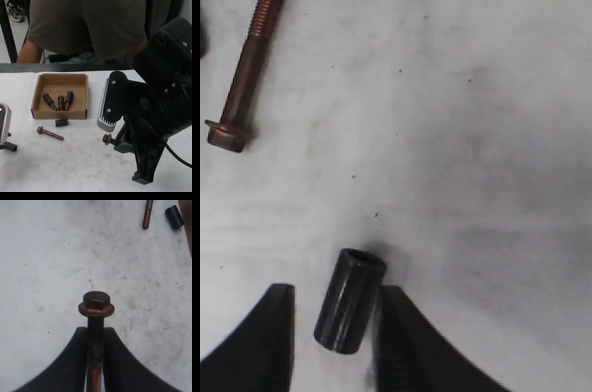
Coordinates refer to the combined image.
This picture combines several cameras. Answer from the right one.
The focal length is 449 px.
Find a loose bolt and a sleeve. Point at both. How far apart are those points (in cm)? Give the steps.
Loose bolt: pixel (246, 83), depth ≈ 17.9 cm
Sleeve: pixel (350, 299), depth ≈ 15.3 cm
Difference across the image ≈ 9.0 cm
Depth difference = 17.9 − 15.3 = 2.6 cm
Distance = √(difference across the image² + depth difference²) = √(9.0² + 2.6²) = 9.4 cm
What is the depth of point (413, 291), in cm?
16.0
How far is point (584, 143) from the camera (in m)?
0.136
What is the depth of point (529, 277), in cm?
14.3
